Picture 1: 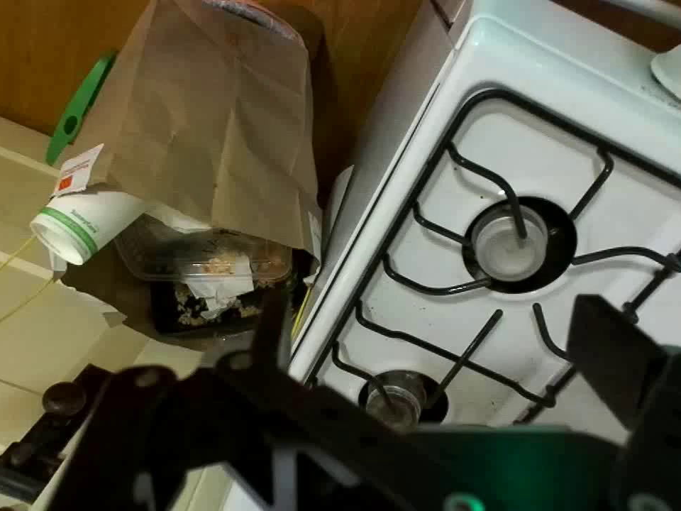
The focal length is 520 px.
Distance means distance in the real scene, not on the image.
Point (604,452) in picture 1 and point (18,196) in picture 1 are 137.8 centimeters apart.
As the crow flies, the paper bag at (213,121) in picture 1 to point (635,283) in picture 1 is 46.6 centimeters.
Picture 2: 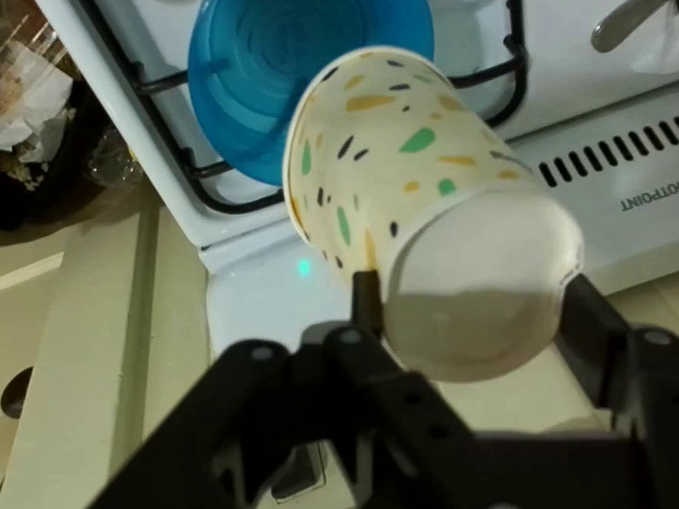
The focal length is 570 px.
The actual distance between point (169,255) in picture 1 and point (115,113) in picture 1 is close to 23.1 centimeters.
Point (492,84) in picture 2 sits 37.2 centimeters from the camera.
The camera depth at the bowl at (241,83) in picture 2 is 29.9 centimeters.
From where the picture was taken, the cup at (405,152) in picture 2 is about 16.3 centimeters away.
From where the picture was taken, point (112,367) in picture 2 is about 46.7 centimeters away.
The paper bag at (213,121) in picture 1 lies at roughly 59.6 centimeters from the camera.
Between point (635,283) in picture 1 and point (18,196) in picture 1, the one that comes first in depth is point (635,283) in picture 1.
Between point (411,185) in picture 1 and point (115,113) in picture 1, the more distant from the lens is point (115,113) in picture 1.
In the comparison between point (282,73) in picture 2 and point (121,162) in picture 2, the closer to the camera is point (282,73) in picture 2.
